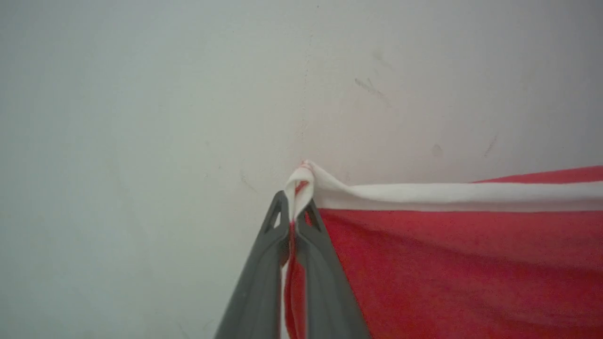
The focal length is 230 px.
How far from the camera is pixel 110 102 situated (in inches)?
6.52

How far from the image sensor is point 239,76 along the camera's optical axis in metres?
0.146

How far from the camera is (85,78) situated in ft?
0.540

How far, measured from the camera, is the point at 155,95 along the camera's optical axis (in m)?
0.156

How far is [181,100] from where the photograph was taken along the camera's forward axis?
156 millimetres

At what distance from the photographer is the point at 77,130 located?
178 millimetres

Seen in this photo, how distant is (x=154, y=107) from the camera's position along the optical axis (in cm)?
15.8

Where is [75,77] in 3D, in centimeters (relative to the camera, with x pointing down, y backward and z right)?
(-6.4, -16.6, -16.8)

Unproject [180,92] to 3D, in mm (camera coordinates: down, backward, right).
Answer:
(-47, -156, -81)

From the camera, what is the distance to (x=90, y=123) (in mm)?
174

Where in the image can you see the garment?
(447,254)
